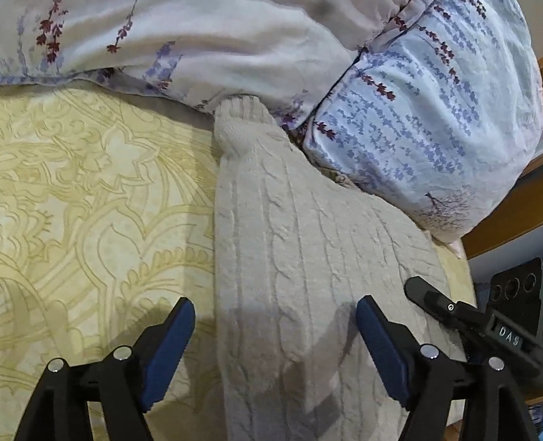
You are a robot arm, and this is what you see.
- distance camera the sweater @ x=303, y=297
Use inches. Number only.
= 4.3
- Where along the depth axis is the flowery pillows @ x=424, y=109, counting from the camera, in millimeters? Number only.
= 193
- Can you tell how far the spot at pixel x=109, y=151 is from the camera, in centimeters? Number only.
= 13.3
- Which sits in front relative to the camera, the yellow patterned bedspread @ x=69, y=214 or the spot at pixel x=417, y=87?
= yellow patterned bedspread @ x=69, y=214
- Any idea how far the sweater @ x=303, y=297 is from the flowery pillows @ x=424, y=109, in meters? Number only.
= 0.207
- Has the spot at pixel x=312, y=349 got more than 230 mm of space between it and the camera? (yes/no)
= no
